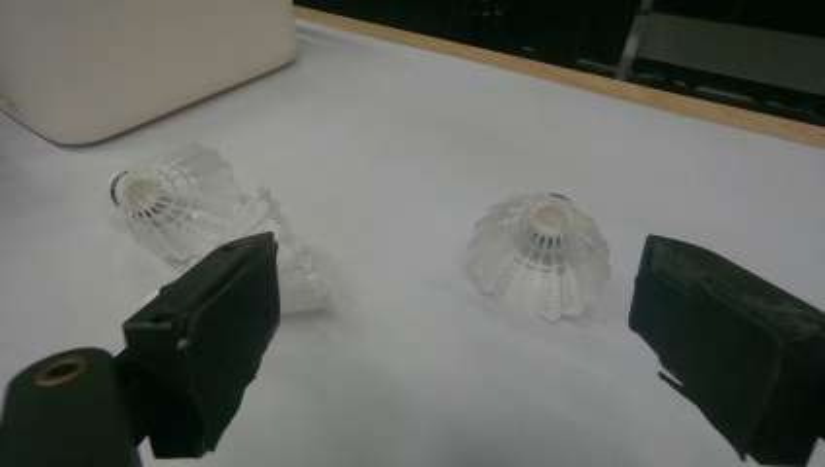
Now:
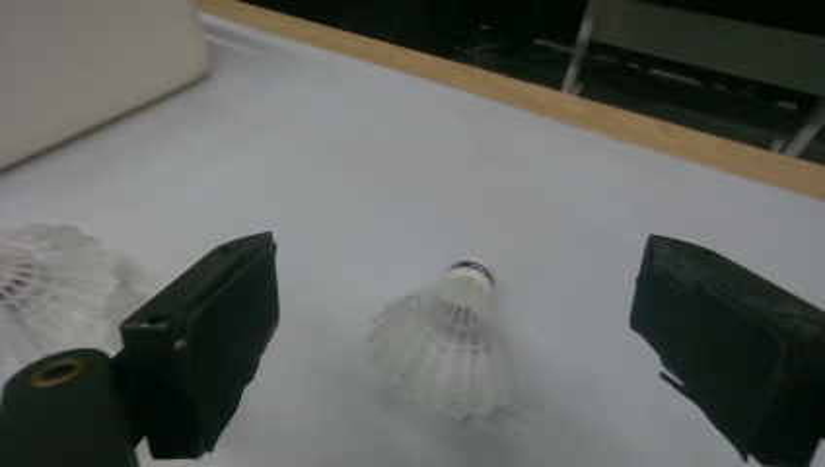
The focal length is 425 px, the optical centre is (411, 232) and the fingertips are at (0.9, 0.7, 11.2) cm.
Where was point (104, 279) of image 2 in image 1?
[230, 203]
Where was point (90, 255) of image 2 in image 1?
[221, 181]
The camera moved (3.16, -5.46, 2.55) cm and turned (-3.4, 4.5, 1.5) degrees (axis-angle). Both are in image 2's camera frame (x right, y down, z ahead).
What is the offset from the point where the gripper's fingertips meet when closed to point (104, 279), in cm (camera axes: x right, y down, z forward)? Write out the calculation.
In image 1: (230, 203)
Lens distortion: small
Corrected for the turn = (230, 203) rotated by (3.4, -4.5, -1.5) degrees = (187, 181)
Parallax in y = 181 − 279 = -98 px
Pixels from centre = 181 − 232 = -51 px
Depth = (focal length × move down − pixels from centre × move ahead) ÷ parallax = (425 × (-5.46) − (-51) × 2.55) ÷ (-98) = (-2320.5 − (-130.05)) ÷ (-98) = -2190.45 ÷ (-98) = 22.4 cm
Right of the camera ≈ -16.4 cm
Down from the camera ≈ 2.5 cm
Offset = (right, down, depth) − fingertips = (-16.4, 2.5, 22.4) − (0.9, 0.7, 11.2) = (-17.3, 1.8, 11.2) cm
Between the fingers? no
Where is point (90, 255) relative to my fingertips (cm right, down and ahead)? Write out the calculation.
In image 1: (221, 181)
Lens distortion: small
Corrected for the turn = (221, 181) rotated by (3.4, -4.5, -1.5) degrees = (176, 158)
Parallax in y = 158 − 255 = -97 px
Pixels from centre = 158 − 232 = -74 px
Depth = (focal length × move down − pixels from centre × move ahead) ÷ parallax = (425 × (-5.46) − (-74) × 2.55) ÷ (-97) = (-2320.5 − (-188.7)) ÷ (-97) = -2131.8 ÷ (-97) = 22.0 cm
Right of the camera ≈ -16.8 cm
Down from the camera ≈ 1.2 cm
Offset = (right, down, depth) − fingertips = (-16.8, 1.2, 22.0) − (0.9, 0.7, 11.2) = (-17.7, 0.5, 10.8) cm
Between the fingers? no
